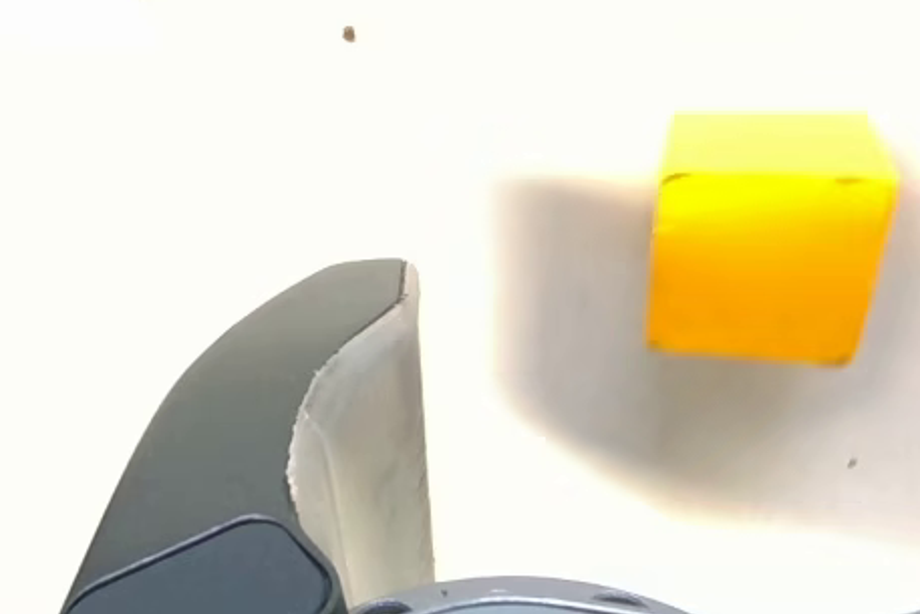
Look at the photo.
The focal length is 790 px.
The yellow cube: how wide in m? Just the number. 0.042
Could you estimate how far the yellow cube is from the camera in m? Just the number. 0.147
